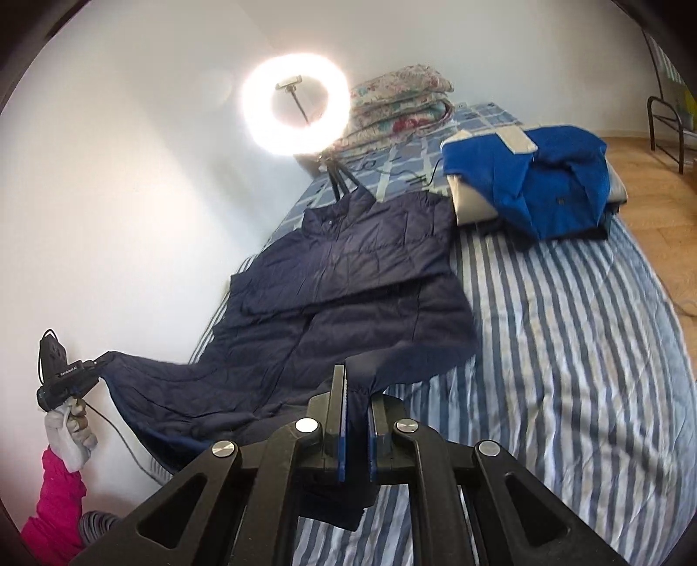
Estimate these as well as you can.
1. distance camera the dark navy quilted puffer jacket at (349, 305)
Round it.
approx. 41 cm
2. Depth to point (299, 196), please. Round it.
approx. 104 cm
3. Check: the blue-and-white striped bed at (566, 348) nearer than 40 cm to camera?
yep
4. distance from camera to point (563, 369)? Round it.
approx. 21 cm
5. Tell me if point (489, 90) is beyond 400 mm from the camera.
yep
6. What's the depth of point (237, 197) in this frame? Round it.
approx. 77 cm
